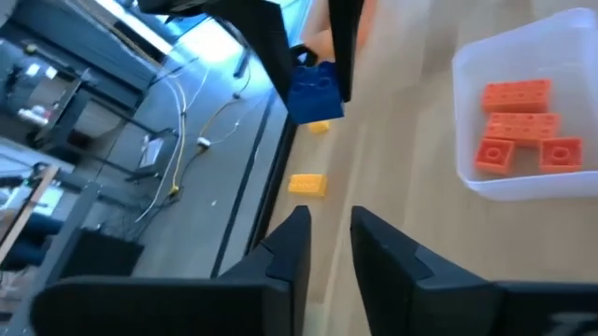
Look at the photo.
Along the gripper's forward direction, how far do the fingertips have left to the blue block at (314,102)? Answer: 9.2 cm
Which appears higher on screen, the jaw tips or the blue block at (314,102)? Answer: The blue block at (314,102)
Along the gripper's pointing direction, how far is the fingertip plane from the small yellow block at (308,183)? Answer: 36.9 cm
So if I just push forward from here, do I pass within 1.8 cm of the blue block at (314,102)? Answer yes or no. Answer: No
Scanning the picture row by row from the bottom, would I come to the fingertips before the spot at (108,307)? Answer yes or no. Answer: No
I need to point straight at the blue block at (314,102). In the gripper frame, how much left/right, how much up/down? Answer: 0.3 cm left; 3.2 cm up
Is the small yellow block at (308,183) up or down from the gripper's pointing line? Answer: Down
